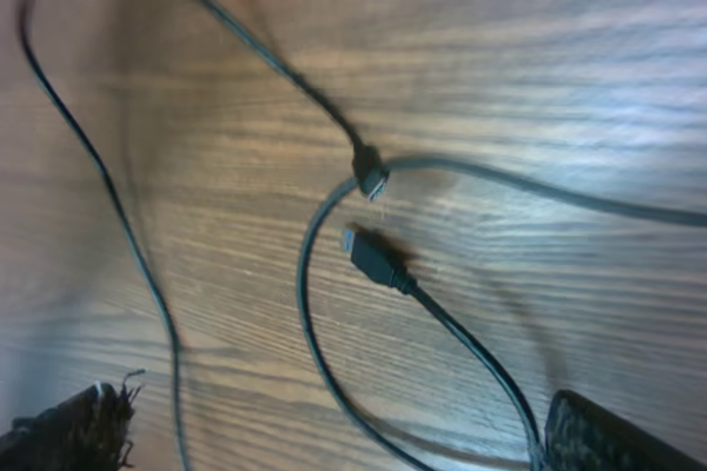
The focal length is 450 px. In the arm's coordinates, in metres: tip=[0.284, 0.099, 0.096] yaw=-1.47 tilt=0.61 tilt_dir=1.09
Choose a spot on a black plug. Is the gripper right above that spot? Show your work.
Black plug: at (377, 257)
Going straight down, the gripper lands at: (471, 307)
Offset right in the picture ~ -0.040 m
Offset up in the picture ~ 0.019 m
Picture right, in the arm's axes = (cos(yaw), sin(yaw)) = (cos(-1.47), sin(-1.47)) = (0.101, -0.995)
Picture up, in the arm's axes = (-sin(yaw), cos(yaw)) = (0.995, 0.101)
Move = offset right * picture right + offset up * picture up = -0.040 * (0.101, -0.995) + 0.019 * (0.995, 0.101) = (0.015, 0.042) m
Target = tip + move = (0.284, 0.099) + (0.015, 0.042) = (0.299, 0.141) m
Distance to move = sqrt(0.015**2 + 0.042**2) = 0.045 m
Lined up (within 0.02 m)? 0.045 >= 0.02, so no
